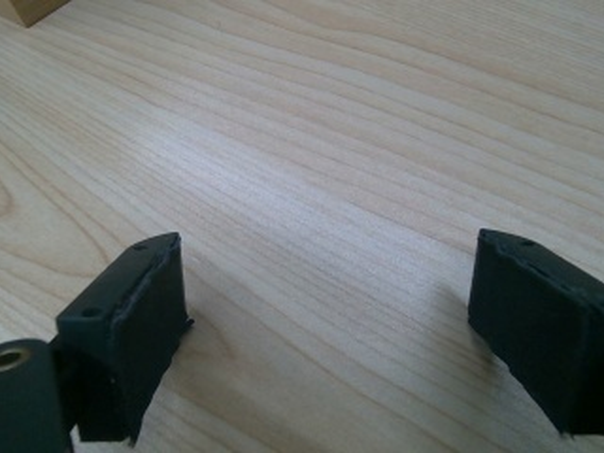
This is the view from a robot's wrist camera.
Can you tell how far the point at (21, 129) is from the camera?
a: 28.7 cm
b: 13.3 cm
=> b
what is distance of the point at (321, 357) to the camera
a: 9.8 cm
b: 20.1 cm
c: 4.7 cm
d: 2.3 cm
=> a
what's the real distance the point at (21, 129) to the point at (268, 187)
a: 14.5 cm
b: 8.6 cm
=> b
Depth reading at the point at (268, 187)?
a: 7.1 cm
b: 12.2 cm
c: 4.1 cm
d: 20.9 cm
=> b
